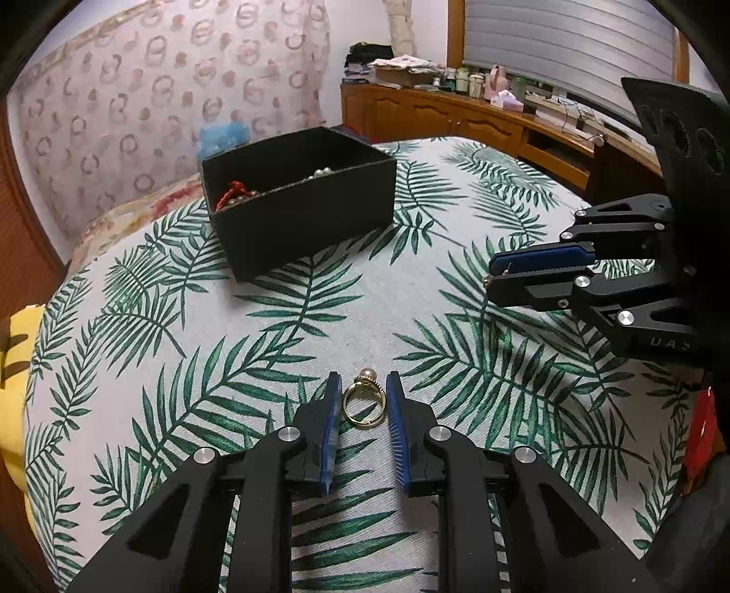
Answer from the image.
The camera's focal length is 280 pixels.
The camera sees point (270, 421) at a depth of 0.120 meters.
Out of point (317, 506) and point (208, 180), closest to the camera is point (317, 506).
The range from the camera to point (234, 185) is 0.179 meters.
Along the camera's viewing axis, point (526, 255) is 0.129 meters out.
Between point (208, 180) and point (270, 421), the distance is 0.208 meters.
